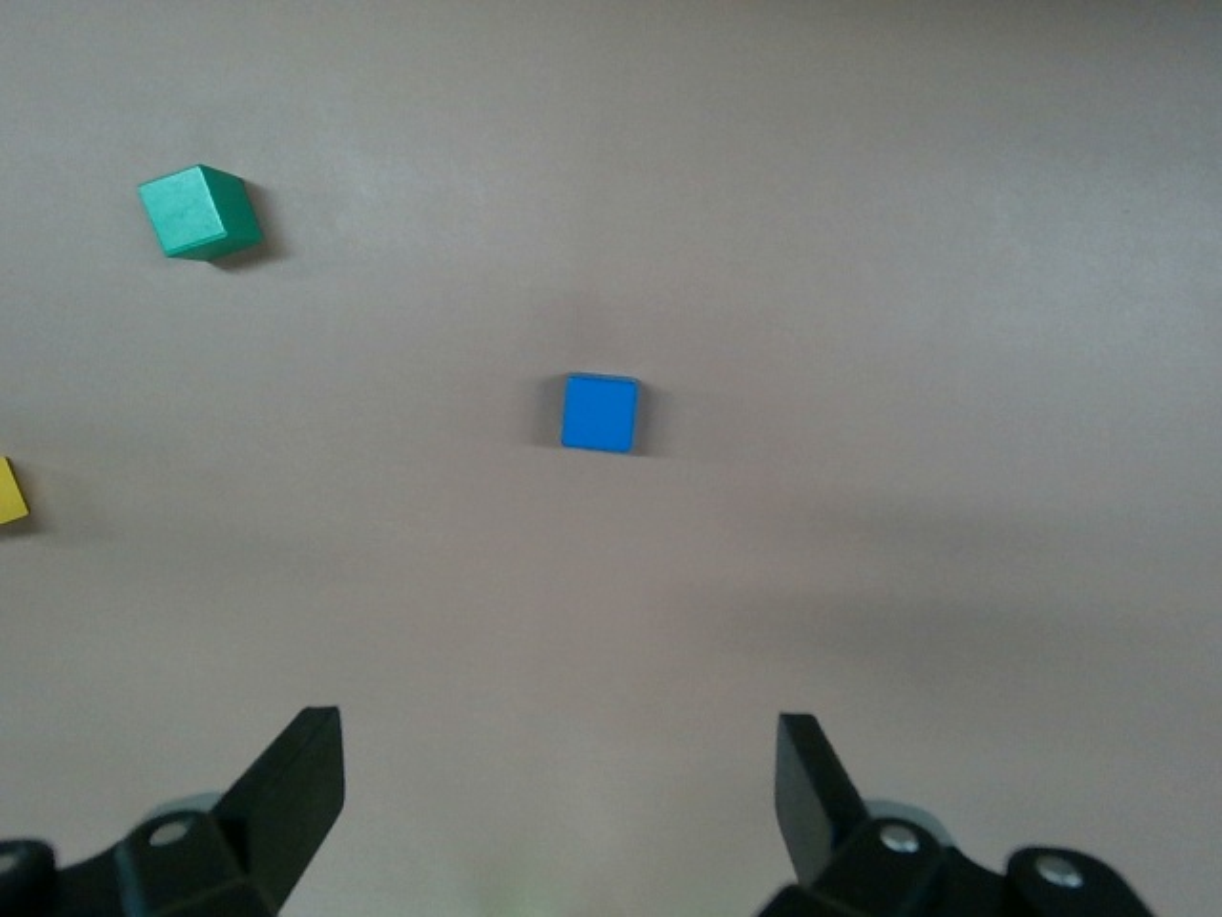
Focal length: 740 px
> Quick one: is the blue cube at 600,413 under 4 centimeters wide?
No.
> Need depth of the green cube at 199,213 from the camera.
49.3 centimeters.
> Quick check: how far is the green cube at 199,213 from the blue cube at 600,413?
30.2 centimeters.
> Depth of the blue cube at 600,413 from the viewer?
51.2 centimeters.
